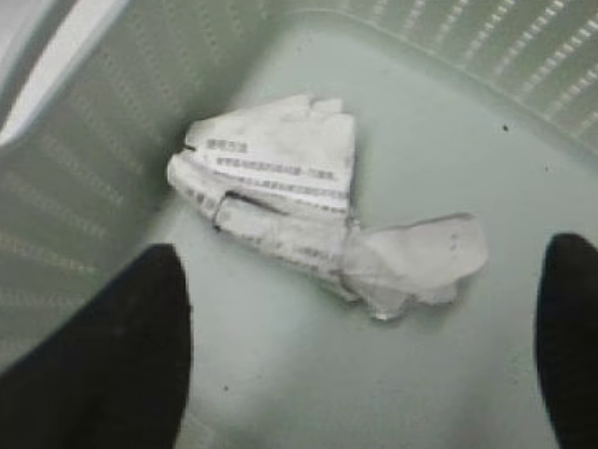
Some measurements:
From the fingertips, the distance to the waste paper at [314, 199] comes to 9.6 centimeters.
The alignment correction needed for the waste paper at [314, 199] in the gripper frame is 1.3 centimeters to the left and 3.3 centimeters down.
